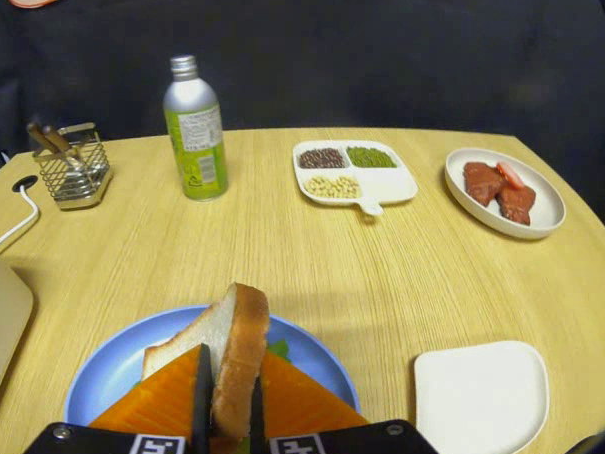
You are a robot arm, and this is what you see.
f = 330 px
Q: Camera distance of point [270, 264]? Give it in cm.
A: 32.4 cm
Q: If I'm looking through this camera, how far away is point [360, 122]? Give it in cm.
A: 64.5 cm
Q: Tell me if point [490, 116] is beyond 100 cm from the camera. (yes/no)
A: no
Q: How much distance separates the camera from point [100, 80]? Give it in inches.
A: 21.6 in
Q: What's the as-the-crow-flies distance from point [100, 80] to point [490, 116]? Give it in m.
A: 0.885 m
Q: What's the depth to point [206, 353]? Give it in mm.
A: 125 mm
